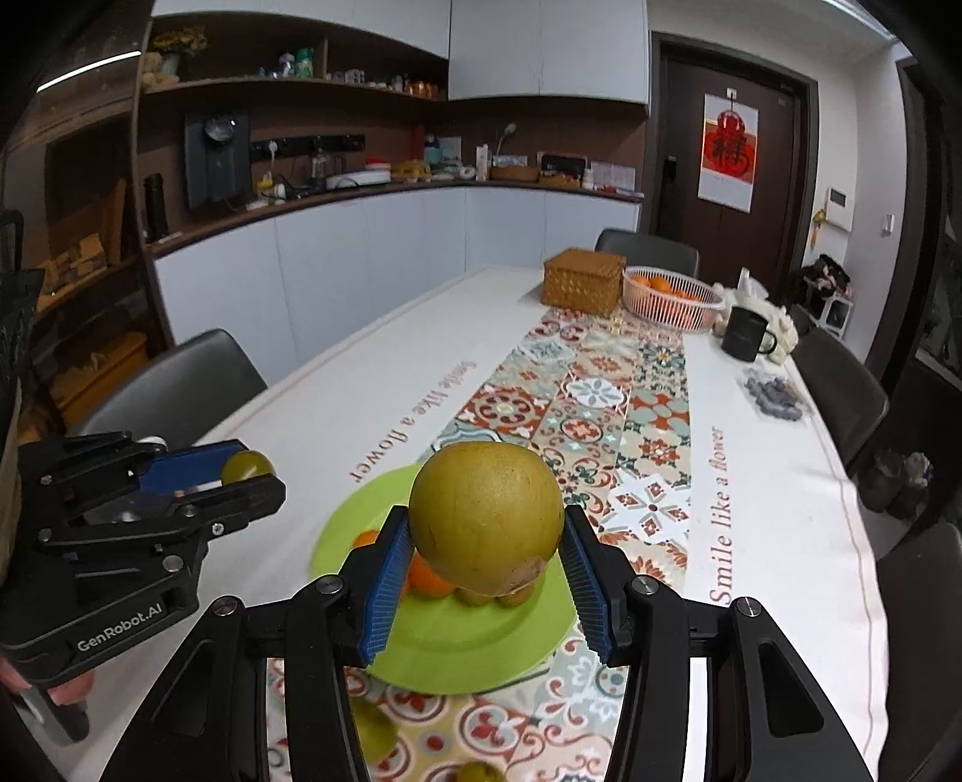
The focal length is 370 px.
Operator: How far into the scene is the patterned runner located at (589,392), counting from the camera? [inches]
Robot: About 20.0 inches.
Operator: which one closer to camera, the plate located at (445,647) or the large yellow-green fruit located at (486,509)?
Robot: The large yellow-green fruit.
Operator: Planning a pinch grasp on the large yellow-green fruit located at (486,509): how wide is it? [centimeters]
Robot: About 4.6 centimeters.
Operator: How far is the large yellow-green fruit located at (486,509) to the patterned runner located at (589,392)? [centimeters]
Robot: About 43.8 centimeters.
